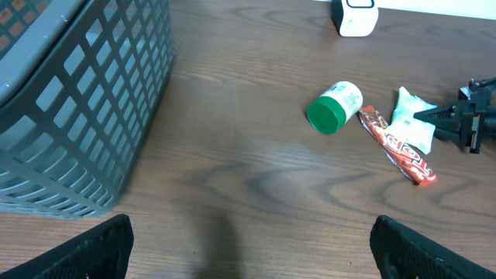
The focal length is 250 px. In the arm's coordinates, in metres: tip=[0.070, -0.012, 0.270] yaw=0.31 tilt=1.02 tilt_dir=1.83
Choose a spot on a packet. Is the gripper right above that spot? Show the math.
Packet: at (401, 153)
Going straight down, the gripper lands: below the image
Error right in the image: about 0.291 m
Error up in the image: about 0.194 m
Image right, in the arm's axes = (cos(yaw), sin(yaw)) = (cos(0.31), sin(0.31)) = (0.952, 0.305)
Image up, in the arm's axes = (-sin(yaw), cos(yaw)) = (-0.305, 0.952)
Move = error right * image right + error up * image up = 0.291 * (0.952, 0.305) + 0.194 * (-0.305, 0.952) = (0.218, 0.273) m
Goal = tip + move = (0.070, -0.012) + (0.218, 0.273) = (0.288, 0.261) m
Length of the move = sqrt(0.218^2 + 0.273^2) = 0.349 m
Lined up (within 0.02 m)? 0.349 >= 0.02, so no
